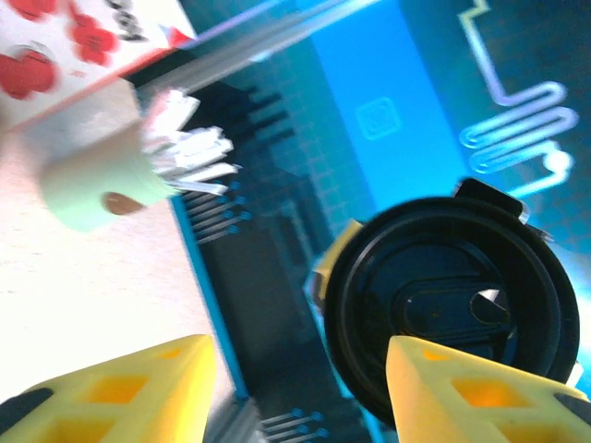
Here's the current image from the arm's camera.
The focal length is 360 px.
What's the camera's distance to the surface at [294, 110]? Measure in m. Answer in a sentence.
From the viewpoint of this photo, the surface at [294, 110] is 0.791 m away.
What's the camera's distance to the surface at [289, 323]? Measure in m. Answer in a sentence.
From the viewpoint of this photo, the surface at [289, 323] is 0.784 m away.
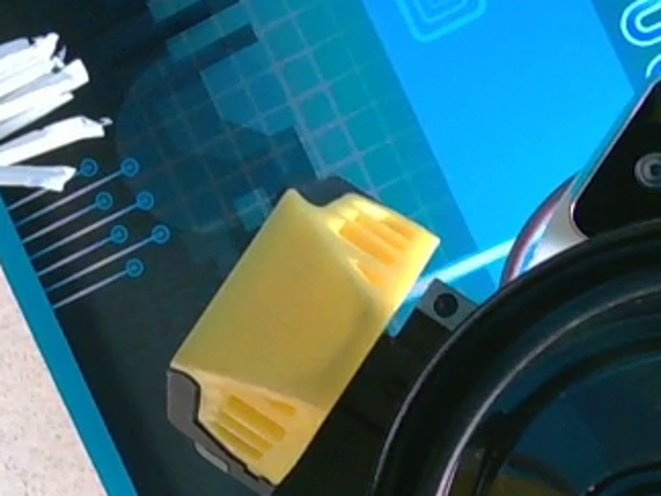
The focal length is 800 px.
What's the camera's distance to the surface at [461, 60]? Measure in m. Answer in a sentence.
From the viewpoint of this photo, the surface at [461, 60] is 0.741 m away.
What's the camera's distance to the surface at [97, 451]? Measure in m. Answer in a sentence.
From the viewpoint of this photo, the surface at [97, 451] is 0.772 m away.
